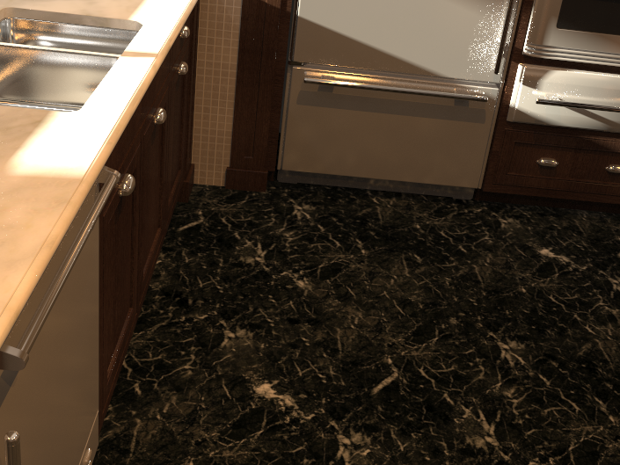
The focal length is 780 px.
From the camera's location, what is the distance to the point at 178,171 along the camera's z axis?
3.07 metres

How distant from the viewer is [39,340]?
1.35 m

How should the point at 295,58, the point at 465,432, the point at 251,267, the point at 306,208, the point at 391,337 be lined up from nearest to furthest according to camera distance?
the point at 465,432
the point at 391,337
the point at 251,267
the point at 295,58
the point at 306,208

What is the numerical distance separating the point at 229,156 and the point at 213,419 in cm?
141

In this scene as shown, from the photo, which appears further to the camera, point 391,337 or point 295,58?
point 295,58

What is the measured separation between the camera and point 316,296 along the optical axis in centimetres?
277

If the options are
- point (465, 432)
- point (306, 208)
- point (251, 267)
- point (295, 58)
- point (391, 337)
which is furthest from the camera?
point (306, 208)

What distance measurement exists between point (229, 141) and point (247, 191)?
0.78 ft

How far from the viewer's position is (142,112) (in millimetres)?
2059

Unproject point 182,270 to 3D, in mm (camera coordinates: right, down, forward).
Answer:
(-454, 131, 2828)

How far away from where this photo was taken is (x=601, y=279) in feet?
10.1

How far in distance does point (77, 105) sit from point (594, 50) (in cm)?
206

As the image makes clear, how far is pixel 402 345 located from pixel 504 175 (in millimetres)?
1158

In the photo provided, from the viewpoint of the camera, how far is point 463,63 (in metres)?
3.13

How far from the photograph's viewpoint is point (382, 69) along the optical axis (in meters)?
3.14

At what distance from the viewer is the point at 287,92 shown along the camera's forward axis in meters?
3.22

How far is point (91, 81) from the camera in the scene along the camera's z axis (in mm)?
2152

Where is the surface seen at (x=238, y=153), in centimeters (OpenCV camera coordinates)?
(-31, -34, 333)

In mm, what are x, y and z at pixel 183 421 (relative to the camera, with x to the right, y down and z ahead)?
(-343, 509, 2205)

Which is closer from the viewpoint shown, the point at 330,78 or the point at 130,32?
the point at 130,32

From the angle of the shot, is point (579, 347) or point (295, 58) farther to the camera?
point (295, 58)

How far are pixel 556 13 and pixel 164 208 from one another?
1.71m

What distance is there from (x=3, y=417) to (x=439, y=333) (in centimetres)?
171
